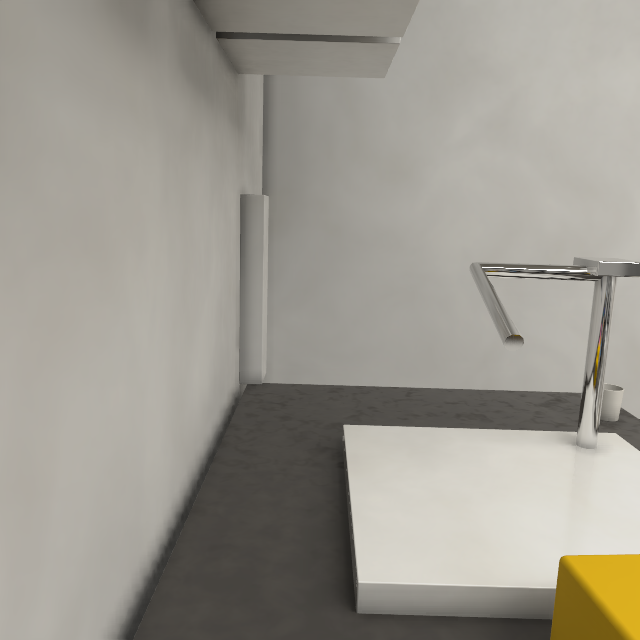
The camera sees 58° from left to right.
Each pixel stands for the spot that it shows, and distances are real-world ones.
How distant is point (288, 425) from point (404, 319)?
889mm

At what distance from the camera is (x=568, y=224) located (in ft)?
6.446

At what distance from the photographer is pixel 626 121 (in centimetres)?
190.3

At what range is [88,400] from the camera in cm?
52.9

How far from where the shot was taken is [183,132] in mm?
851

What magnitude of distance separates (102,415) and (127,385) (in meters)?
0.074

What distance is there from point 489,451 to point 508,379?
42.81 inches

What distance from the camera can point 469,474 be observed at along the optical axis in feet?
3.099

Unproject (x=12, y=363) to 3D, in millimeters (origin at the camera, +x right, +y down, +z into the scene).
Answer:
(-209, 30, 396)

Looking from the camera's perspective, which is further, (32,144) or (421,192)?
(421,192)

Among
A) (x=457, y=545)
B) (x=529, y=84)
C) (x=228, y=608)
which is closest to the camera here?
(x=228, y=608)

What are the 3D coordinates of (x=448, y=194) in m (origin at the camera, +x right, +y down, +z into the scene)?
(0.430, -0.420, 1.949)

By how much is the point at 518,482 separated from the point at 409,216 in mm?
1205

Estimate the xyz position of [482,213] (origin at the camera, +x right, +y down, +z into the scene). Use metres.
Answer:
(0.547, -0.359, 1.960)

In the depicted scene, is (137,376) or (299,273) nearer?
(137,376)

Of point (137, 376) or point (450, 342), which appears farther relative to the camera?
point (450, 342)

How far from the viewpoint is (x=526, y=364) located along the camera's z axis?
2.054 meters

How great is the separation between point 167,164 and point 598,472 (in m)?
0.832

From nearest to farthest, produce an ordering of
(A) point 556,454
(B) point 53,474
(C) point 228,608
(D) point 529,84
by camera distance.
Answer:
(B) point 53,474
(C) point 228,608
(A) point 556,454
(D) point 529,84

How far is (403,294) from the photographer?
201.1 cm

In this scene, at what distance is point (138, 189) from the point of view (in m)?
0.653

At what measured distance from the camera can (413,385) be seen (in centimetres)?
207.0

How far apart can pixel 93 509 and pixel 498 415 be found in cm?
102.0
